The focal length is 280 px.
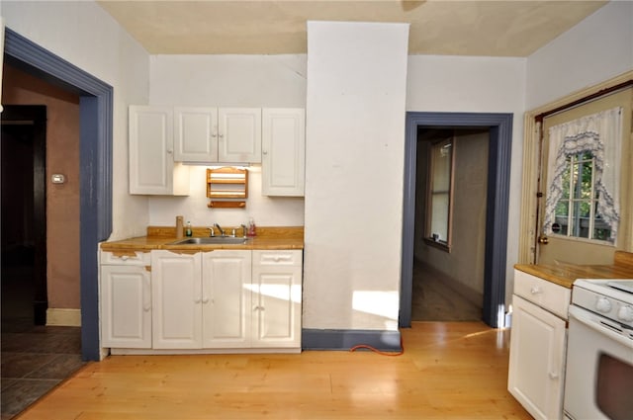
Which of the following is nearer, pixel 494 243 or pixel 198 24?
pixel 198 24

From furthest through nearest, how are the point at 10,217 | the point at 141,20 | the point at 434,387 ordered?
the point at 10,217 > the point at 141,20 > the point at 434,387

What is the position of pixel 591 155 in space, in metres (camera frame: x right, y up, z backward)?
(2.15, 0.42, -2.21)

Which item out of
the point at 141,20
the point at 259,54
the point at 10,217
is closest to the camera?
the point at 141,20

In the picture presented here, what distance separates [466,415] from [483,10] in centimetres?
287

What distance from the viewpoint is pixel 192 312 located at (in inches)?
90.4

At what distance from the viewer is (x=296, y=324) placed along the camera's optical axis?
234cm

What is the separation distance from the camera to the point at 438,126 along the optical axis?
2973 millimetres

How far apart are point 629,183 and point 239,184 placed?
3067 mm

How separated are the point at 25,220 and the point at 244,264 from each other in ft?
23.2

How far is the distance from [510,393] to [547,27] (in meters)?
2.88

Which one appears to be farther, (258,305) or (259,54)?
(259,54)

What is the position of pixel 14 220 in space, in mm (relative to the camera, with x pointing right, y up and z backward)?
(-6501, -234, -6078)

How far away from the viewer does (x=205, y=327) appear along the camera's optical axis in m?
2.30

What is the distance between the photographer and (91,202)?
2238 millimetres

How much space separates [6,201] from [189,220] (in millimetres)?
6033

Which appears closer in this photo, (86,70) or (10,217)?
(86,70)

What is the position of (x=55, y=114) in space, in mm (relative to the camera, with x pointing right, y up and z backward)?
(-2505, 922, -2715)

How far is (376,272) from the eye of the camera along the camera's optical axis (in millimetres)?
2451

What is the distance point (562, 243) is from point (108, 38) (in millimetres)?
4217

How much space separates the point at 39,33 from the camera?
1.72m

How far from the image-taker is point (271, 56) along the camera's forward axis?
2.88m

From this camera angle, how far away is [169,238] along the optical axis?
280 centimetres
